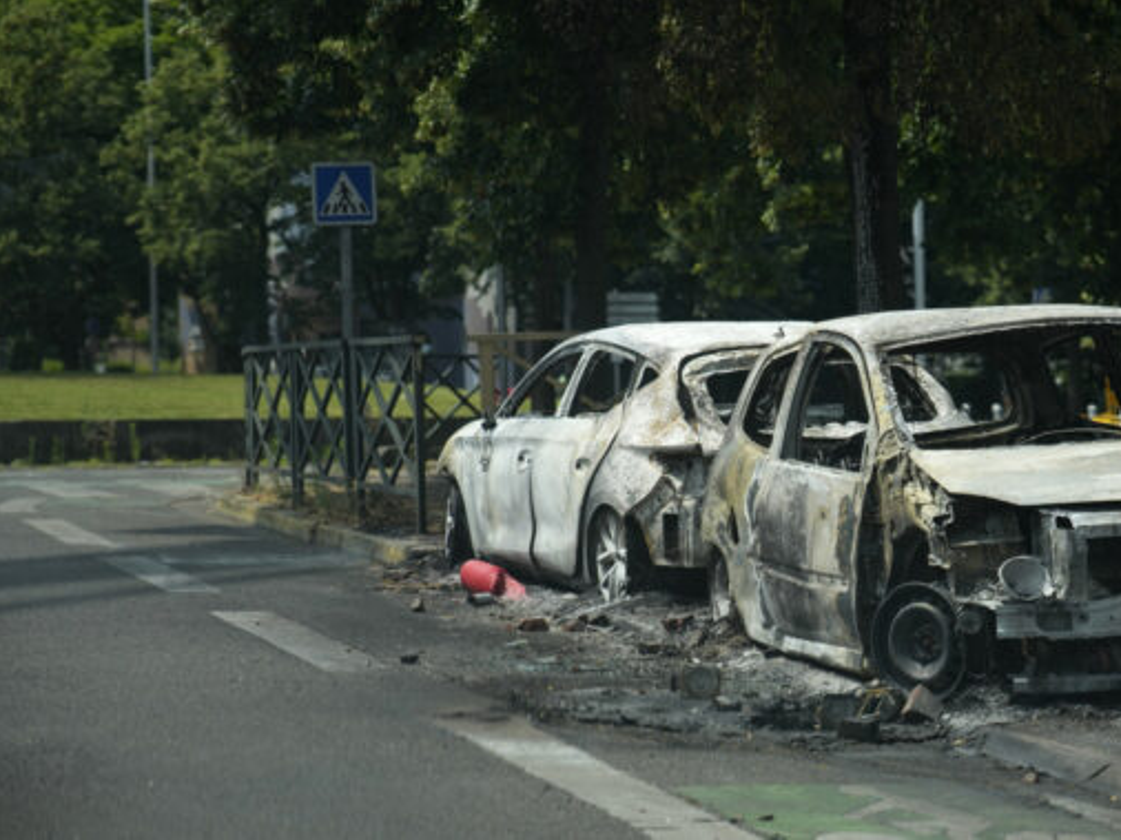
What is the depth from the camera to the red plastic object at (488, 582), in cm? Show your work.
Opposite edges: (459, 579), (525, 587)
True span across the view ≈ 40.1 cm
Span in pixels = √((525 − 459)² + (587 − 579)²) = 66 px
Focal length ≈ 2060 px
Depth = focal length × true span ÷ span in pixels = 2060 × 40.1 ÷ 66 = 1251.6 cm
